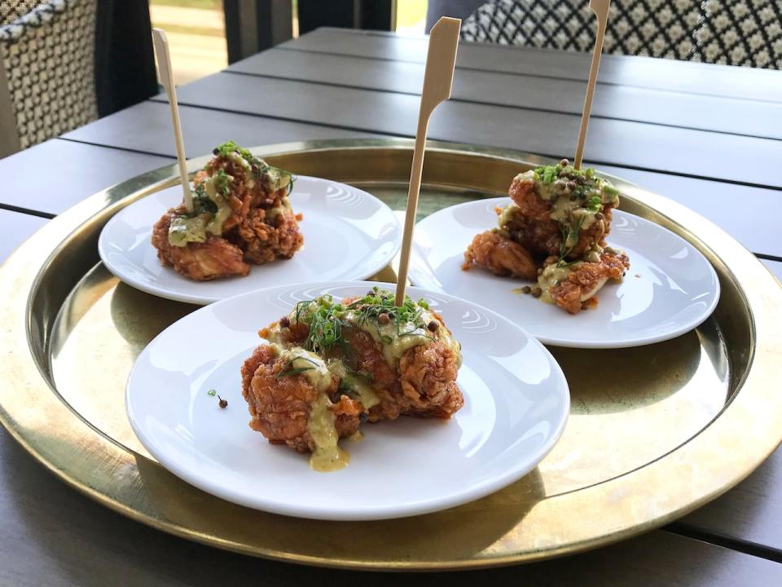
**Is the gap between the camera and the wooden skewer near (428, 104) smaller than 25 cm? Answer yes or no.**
no

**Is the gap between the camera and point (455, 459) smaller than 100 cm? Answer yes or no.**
yes

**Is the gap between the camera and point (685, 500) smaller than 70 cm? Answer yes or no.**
yes

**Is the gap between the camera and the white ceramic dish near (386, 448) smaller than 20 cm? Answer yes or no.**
no

